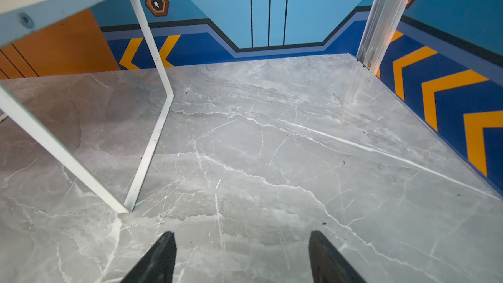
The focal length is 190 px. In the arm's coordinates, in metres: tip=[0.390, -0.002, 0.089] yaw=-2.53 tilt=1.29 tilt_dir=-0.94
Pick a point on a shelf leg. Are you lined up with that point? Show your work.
Shelf leg: at (28, 118)
Going straight down, the gripper lands at: (251, 280)
Offset right in the image ≈ -0.127 m
Offset up in the image ≈ 0.049 m
Image right, in the arm's axes = (cos(yaw), sin(yaw)) = (cos(-2.53), sin(-2.53)) = (-0.819, -0.574)
Image up, in the arm's axes = (-sin(yaw), cos(yaw)) = (0.574, -0.819)
Move = offset right * image right + offset up * image up = -0.127 * (-0.819, -0.574) + 0.049 * (0.574, -0.819) = (0.132, 0.033) m
Goal = tip + move = (0.390, -0.002) + (0.132, 0.033) = (0.522, 0.031) m
Length of the move = sqrt(0.132^2 + 0.033^2) = 0.136 m
Lined up (within 0.02 m)? 0.136 >= 0.02, so no
